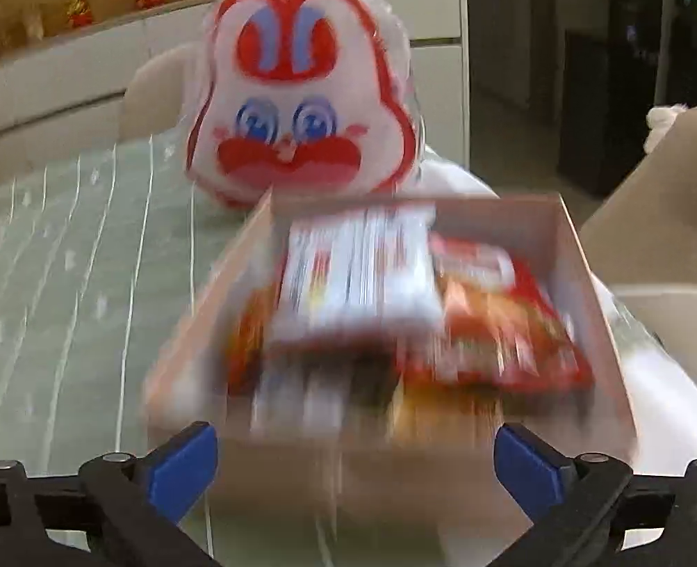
### How much distance separates the camera from the point at (72, 439) in meters? Return JSON.
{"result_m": 0.263}

### Tell me if the point at (149, 534) is farther away than the point at (632, 56). Return JSON.
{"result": false}

### How far is the point at (130, 522) from me, looking through this camera in meters? Return JSON.
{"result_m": 0.066}

